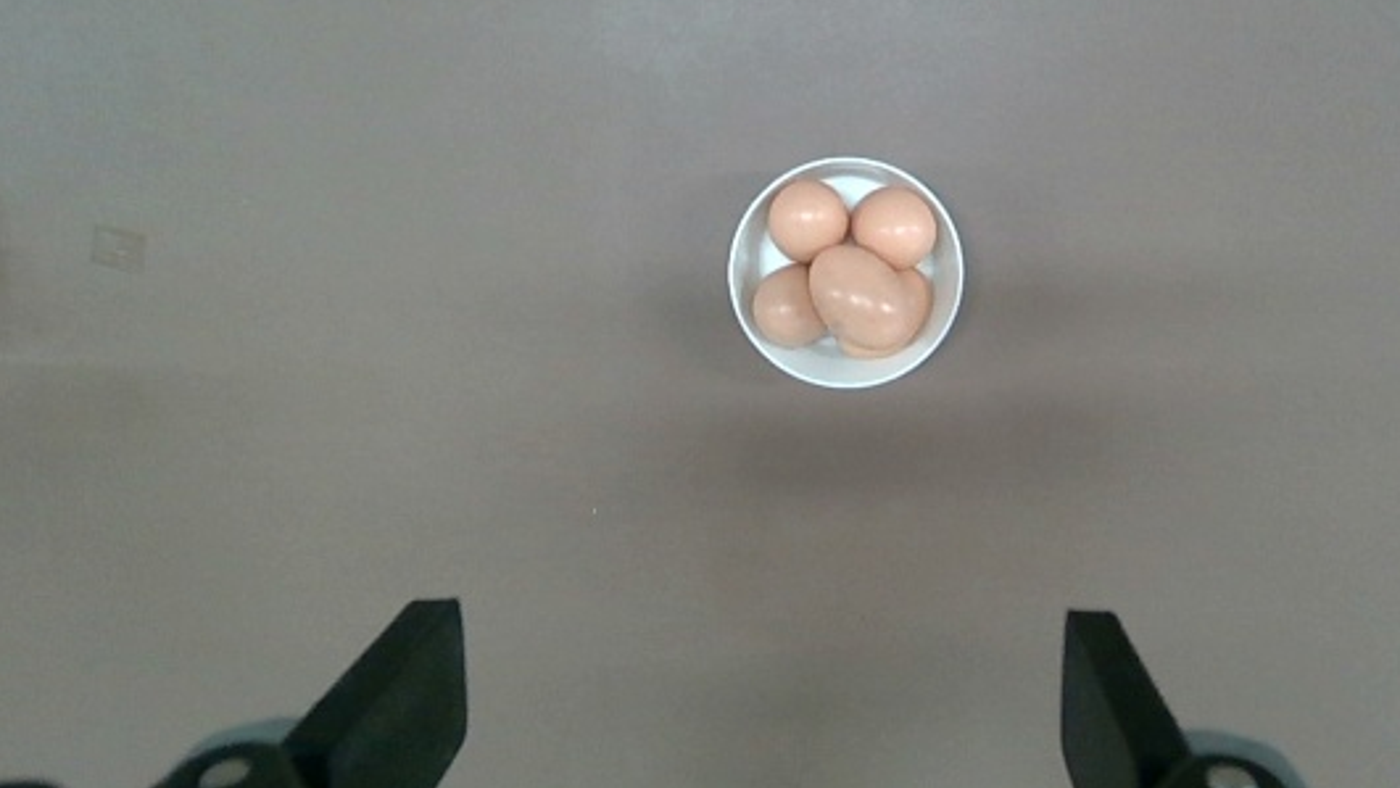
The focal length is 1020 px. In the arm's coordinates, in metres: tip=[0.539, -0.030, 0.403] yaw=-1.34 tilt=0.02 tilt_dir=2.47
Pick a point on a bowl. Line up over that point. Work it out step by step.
Bowl: at (823, 365)
Spot straight below the gripper: (820, 290)
Error right in the picture ≈ 0.000 m
Error up in the picture ≈ -0.042 m
Picture right, in the arm's axes = (cos(yaw), sin(yaw)) = (cos(-1.34), sin(-1.34)) = (0.229, -0.973)
Picture up, in the arm's axes = (-sin(yaw), cos(yaw)) = (0.973, 0.229)
Move = error right × picture right + error up × picture up = 0.000 × (0.229, -0.973) + (-0.042) × (0.973, 0.229) = (-0.041, -0.010) m
Target = tip + move = (0.539, -0.030) + (-0.041, -0.010) = (0.498, -0.040) m
Distance to move = √((-0.041)² + (-0.010)²) = 0.042 m
Already lined up (within 0.02 m)? 0.042 ≥ 0.02, so no
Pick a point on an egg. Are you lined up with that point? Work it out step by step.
Egg: at (808, 212)
Spot straight below the gripper: (820, 290)
Error right in the picture ≈ -0.005 m
Error up in the picture ≈ 0.038 m
Picture right, in the arm's axes = (cos(yaw), sin(yaw)) = (cos(-1.34), sin(-1.34)) = (0.229, -0.973)
Picture up, in the arm's axes = (-sin(yaw), cos(yaw)) = (0.973, 0.229)
Move = error right × picture right + error up × picture up = -0.005 × (0.229, -0.973) + 0.038 × (0.973, 0.229) = (0.036, 0.014) m
Target = tip + move = (0.539, -0.030) + (0.036, 0.014) = (0.575, -0.016) m
Distance to move = √(0.036² + 0.014²) = 0.039 m
Lined up (within 0.02 m)? 0.039 ≥ 0.02, so no
